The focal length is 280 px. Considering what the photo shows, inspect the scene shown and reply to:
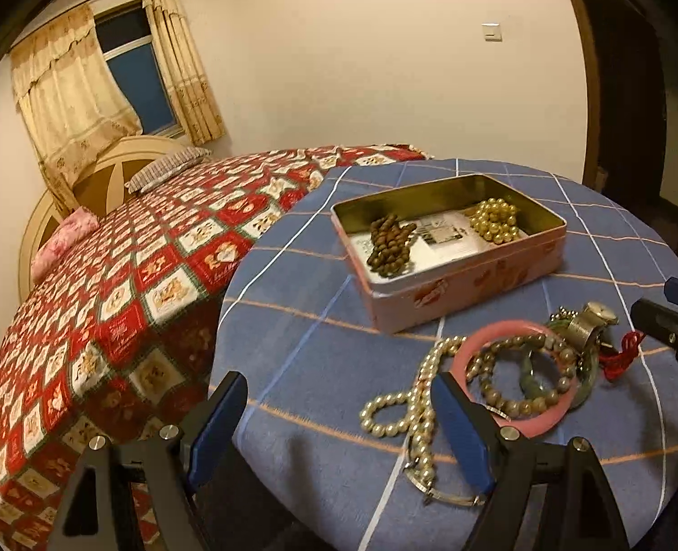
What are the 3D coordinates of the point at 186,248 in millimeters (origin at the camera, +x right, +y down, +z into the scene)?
(-252, -50, 412)

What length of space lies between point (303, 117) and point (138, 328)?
210.2 cm

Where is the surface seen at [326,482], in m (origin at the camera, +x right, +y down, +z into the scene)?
(-0.006, 0.105, 0.113)

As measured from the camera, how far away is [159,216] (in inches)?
28.51

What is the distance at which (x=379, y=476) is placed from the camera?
11.1 cm

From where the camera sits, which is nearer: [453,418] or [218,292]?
[453,418]

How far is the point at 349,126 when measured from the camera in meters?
1.722

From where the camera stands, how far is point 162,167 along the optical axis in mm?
1516

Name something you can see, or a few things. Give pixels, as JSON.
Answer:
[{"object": "rigid pink plastic bangle", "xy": [515, 387]}]

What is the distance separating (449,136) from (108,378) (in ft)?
5.461

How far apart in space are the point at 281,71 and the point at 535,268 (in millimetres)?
2322

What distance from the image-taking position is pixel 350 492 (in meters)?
0.107

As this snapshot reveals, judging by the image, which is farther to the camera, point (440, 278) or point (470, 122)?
point (470, 122)

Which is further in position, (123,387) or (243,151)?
(243,151)

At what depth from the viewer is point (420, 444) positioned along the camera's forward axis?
11.5cm

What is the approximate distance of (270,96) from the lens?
2001 millimetres

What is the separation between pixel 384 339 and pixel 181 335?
0.291m

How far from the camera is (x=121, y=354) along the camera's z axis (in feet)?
0.933
